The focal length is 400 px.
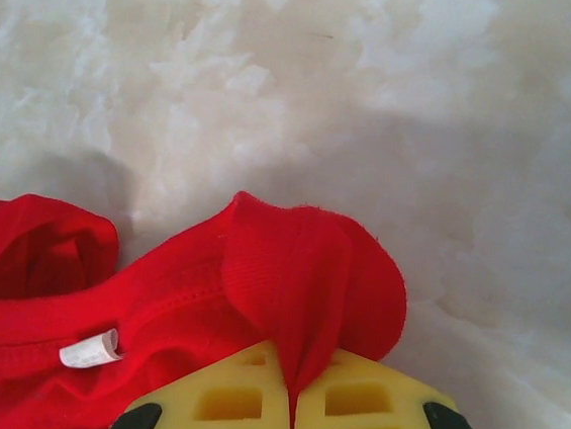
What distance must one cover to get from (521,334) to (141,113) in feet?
0.619

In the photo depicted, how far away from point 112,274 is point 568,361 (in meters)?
0.176

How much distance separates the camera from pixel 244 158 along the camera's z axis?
174mm

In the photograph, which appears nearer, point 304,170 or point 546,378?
point 546,378

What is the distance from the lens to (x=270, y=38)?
179mm

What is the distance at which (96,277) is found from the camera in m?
0.177

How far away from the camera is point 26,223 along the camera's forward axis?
6.30 inches

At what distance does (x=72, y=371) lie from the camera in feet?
0.477

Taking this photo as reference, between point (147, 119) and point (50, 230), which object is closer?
point (50, 230)

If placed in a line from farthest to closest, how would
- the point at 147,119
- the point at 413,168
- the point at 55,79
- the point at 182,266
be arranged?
the point at 55,79 > the point at 147,119 > the point at 413,168 > the point at 182,266

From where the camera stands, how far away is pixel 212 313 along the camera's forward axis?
111mm

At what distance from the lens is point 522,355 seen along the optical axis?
12.5 centimetres

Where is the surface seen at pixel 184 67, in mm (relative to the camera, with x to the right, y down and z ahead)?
(-50, -73, 195)

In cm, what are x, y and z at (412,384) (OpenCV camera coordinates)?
(2.2, 3.0, 6.9)

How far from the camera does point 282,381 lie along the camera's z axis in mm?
71

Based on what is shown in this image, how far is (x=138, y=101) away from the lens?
7.97 inches

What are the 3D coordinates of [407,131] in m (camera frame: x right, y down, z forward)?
(0.046, -0.031, 0.149)

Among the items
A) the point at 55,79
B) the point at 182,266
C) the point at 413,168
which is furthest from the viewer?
the point at 55,79

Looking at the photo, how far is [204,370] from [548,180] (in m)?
0.123

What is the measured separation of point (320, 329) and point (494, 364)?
82mm

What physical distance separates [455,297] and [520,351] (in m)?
0.025

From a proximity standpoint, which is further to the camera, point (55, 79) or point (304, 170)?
point (55, 79)

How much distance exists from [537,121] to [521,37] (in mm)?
32
